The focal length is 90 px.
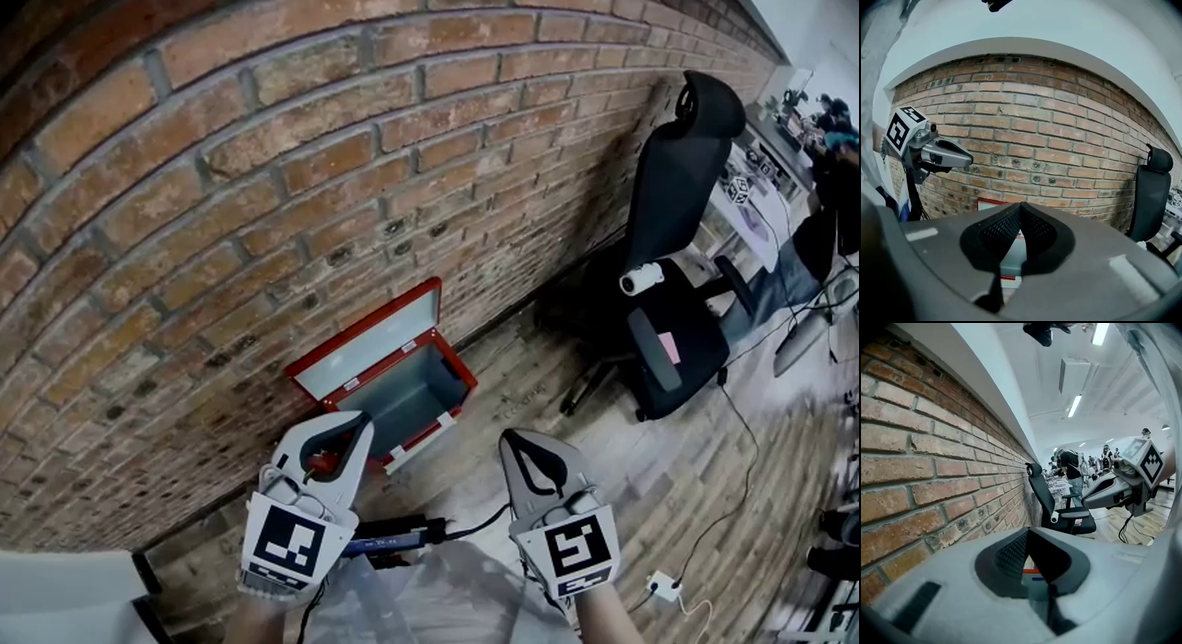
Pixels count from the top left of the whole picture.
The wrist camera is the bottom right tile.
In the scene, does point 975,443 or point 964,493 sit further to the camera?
point 975,443

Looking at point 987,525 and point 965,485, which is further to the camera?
point 987,525

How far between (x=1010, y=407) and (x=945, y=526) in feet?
2.089

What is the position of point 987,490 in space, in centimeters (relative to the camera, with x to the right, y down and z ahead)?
(-15.2, 3.0, 40.9)

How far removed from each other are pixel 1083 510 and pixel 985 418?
4.463 feet

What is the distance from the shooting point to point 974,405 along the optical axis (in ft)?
1.194

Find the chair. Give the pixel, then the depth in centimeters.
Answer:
[1063, 509], 125.4 centimeters

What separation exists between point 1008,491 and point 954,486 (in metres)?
0.401

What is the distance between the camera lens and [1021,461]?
1175 millimetres

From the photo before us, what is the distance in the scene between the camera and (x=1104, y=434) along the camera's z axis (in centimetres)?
326.4

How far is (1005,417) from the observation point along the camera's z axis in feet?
1.848

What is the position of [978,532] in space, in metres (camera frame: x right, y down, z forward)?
(-0.153, 0.175, 0.299)

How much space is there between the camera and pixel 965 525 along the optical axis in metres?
0.257

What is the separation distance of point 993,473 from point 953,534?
0.337 meters

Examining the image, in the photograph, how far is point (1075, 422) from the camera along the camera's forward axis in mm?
3132

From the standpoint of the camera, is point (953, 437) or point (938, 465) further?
point (953, 437)

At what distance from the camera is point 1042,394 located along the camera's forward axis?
1.844 meters

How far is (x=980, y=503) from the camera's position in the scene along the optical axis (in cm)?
34.7
